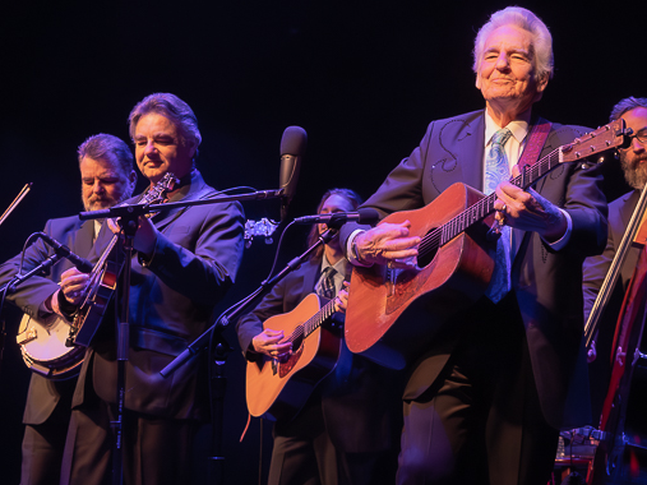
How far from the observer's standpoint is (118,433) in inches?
116

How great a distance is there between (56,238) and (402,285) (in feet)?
7.66

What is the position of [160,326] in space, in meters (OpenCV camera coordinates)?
(-0.66, 0.34, 3.48)

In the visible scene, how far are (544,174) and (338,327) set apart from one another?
1672mm

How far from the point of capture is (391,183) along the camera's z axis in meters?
2.74

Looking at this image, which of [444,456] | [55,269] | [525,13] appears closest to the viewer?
[444,456]

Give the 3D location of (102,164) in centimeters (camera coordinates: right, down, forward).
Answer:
(-112, -40, 438)

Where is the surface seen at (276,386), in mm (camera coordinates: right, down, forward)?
(-218, 661, 3958)

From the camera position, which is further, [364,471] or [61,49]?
[61,49]

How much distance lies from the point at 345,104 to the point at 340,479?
8.80 ft

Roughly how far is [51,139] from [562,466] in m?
4.36

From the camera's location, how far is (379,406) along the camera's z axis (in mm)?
3836

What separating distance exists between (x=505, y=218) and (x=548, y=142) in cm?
42

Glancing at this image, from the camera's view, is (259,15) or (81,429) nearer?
(81,429)

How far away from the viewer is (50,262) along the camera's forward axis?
3.82m

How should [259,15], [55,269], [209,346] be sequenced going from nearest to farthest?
1. [209,346]
2. [55,269]
3. [259,15]

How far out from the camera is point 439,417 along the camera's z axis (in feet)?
7.44

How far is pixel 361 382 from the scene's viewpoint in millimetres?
3811

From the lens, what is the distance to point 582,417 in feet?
7.33

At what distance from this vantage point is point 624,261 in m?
3.37

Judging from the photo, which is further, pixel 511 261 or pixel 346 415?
pixel 346 415

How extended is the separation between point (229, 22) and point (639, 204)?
11.5 ft

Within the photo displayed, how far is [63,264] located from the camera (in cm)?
420
